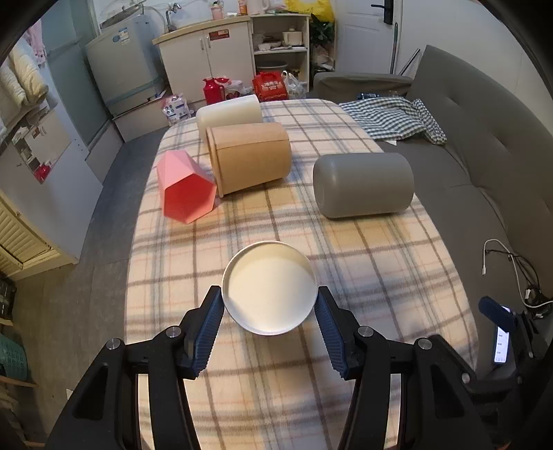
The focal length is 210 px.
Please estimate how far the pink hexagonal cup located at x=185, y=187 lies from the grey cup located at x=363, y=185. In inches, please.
7.2
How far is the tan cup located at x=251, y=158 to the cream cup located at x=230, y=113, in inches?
5.3
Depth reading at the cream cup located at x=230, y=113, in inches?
11.2
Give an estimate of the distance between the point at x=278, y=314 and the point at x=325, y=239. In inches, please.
5.3
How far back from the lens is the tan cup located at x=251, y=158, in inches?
8.5
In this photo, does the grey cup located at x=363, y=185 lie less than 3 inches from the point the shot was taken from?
No
